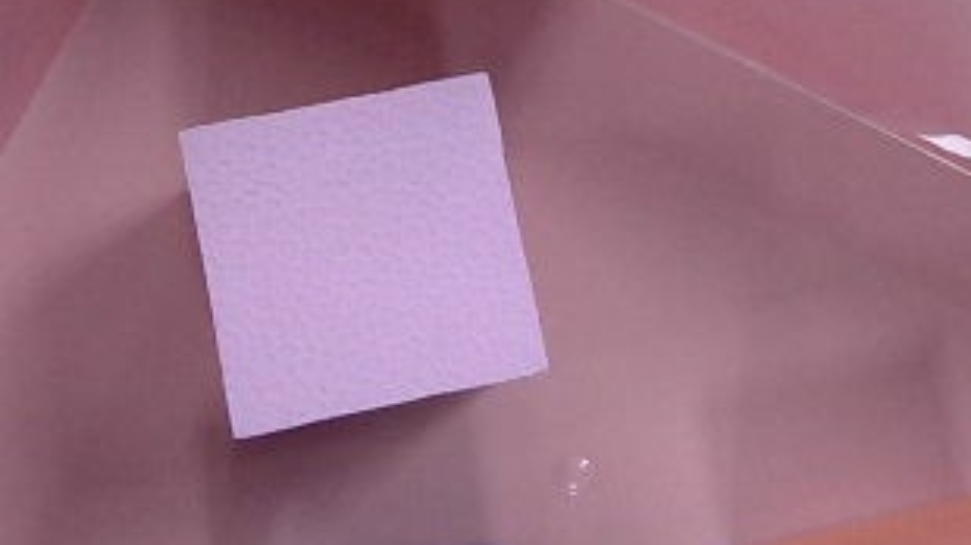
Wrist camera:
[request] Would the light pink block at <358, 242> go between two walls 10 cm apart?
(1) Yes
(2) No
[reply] 1
